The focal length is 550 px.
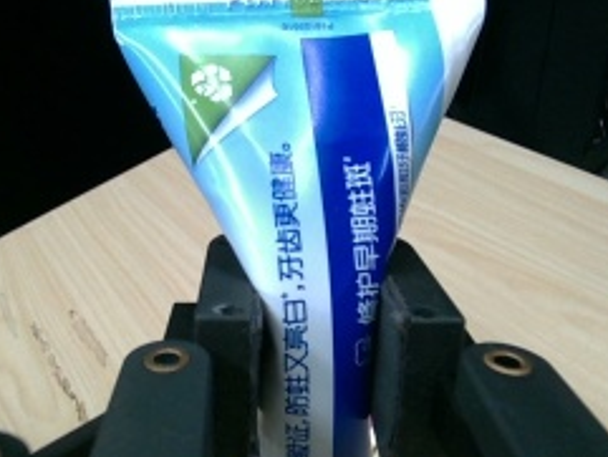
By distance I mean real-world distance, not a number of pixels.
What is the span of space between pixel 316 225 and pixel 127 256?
30.7 centimetres

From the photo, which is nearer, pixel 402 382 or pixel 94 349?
pixel 402 382

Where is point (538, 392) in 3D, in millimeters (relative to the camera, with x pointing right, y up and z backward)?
(27, -19, -66)

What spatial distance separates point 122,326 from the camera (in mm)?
316

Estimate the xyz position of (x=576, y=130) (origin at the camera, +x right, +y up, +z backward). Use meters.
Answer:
(0.603, 0.220, -1.284)

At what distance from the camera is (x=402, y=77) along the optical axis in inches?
3.34

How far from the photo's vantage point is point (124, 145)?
629mm

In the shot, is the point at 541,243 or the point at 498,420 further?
the point at 541,243

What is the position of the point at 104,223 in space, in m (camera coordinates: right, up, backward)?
(-0.147, 0.004, -0.392)

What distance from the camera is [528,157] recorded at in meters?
0.39

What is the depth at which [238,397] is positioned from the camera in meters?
0.08

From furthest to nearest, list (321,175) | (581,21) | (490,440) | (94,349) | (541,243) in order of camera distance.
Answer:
(581,21) → (541,243) → (94,349) → (321,175) → (490,440)

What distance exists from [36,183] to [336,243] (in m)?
0.58

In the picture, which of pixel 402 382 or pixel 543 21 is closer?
pixel 402 382

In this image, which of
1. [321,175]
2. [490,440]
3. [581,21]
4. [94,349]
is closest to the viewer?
[490,440]

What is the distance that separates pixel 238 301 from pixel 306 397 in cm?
2.0

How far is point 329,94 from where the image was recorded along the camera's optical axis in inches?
3.22

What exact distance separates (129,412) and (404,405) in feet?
0.12

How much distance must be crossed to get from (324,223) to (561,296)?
259 mm

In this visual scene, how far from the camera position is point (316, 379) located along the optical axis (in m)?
0.09

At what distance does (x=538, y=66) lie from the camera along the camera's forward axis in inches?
50.14

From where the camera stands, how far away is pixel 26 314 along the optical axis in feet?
1.09

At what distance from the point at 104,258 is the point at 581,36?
114.5 centimetres
